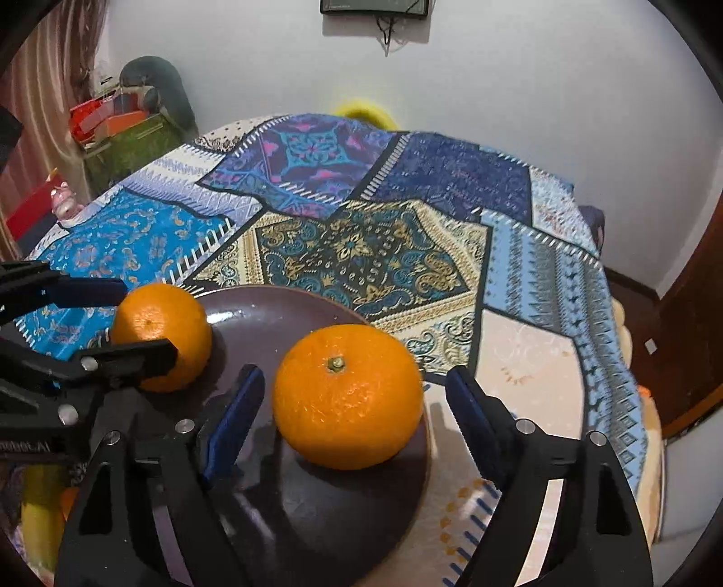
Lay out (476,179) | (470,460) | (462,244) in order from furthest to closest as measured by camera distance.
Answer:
(476,179) > (462,244) > (470,460)

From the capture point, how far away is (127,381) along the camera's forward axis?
0.079 m

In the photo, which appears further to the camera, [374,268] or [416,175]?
[416,175]

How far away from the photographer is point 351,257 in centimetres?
22.6

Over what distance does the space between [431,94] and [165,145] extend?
4.197 feet

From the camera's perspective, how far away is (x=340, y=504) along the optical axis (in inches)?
4.17

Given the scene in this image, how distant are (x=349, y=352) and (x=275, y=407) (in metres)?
0.041

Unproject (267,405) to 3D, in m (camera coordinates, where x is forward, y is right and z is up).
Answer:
(0.141, -0.048, -0.059)

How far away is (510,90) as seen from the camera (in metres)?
0.713

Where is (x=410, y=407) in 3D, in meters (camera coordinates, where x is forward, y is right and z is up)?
(0.103, 0.022, -0.043)

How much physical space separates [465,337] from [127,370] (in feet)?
0.639

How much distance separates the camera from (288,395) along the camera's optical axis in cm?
10.6

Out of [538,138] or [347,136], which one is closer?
[347,136]

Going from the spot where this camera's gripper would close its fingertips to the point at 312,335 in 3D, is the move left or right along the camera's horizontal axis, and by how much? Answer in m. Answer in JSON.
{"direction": "left", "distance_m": 0.019}

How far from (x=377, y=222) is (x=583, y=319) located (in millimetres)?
227

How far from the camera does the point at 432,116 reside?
0.903m

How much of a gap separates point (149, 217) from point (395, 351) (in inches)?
12.40

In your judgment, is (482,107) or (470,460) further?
(482,107)

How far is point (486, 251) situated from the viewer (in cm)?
23.9

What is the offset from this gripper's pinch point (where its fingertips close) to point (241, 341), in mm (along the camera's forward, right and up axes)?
(34, -71, 10)

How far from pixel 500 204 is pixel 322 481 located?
319 mm

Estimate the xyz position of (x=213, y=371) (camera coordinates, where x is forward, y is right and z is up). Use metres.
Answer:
(0.150, -0.085, -0.044)

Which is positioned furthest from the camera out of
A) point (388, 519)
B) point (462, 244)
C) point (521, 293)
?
point (462, 244)

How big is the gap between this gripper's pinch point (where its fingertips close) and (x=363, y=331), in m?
0.025

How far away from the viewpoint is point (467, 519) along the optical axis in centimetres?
10.3

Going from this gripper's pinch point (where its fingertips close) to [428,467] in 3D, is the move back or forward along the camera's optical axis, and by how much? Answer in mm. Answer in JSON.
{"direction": "back", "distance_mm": 19}

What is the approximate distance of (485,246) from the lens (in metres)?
0.242
